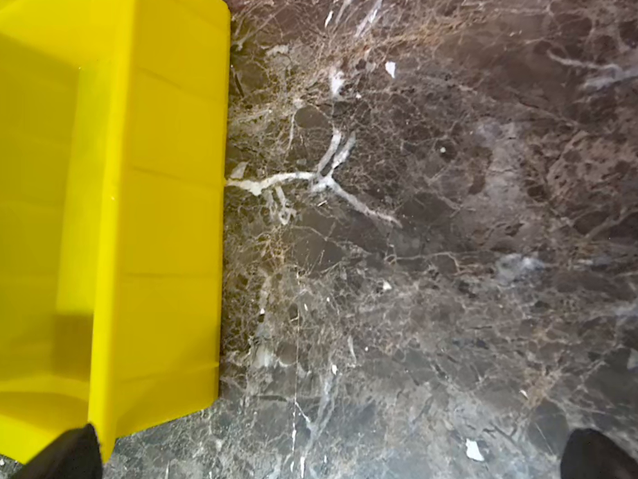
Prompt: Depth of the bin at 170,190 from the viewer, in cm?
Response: 22.8 cm

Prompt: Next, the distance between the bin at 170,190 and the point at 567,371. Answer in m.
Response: 0.183 m

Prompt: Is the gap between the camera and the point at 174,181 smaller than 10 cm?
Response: no

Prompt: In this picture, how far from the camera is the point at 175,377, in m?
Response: 0.234 m

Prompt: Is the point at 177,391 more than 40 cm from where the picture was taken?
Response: no

